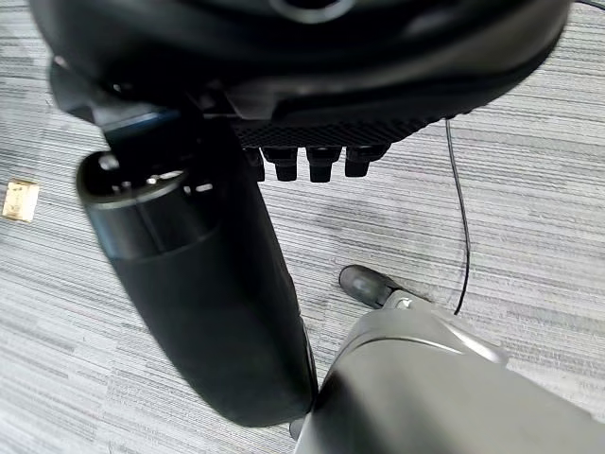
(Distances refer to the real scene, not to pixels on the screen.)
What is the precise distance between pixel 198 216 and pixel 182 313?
2.4 cm

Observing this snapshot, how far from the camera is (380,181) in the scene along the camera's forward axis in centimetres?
61.2

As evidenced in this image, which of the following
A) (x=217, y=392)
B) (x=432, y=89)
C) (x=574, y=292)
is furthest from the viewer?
(x=574, y=292)

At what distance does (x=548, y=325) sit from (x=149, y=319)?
2.246 feet

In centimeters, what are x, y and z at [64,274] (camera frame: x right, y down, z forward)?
(-64.3, 10.4, 77.6)

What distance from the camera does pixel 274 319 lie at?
3.21 inches

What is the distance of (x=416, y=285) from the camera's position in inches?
22.72

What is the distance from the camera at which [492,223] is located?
55.9cm

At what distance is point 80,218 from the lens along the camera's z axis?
78.1 centimetres

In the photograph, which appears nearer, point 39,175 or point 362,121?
point 362,121

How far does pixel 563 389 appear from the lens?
0.51 meters

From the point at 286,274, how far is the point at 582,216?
2.243 ft

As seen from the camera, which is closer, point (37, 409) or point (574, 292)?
point (574, 292)

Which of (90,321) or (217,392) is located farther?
(90,321)

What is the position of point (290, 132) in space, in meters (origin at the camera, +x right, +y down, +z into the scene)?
(-0.003, -0.027, 0.074)

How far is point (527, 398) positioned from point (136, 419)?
822 mm

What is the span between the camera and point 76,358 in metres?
0.74

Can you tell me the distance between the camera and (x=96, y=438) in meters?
0.71

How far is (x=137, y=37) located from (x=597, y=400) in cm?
78.7

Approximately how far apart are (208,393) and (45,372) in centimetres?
99.5

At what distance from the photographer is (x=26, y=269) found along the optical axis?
0.81 metres

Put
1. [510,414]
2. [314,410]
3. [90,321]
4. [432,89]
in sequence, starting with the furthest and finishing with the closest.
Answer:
[90,321]
[510,414]
[314,410]
[432,89]

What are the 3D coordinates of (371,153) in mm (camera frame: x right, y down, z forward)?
(25, -30, 105)
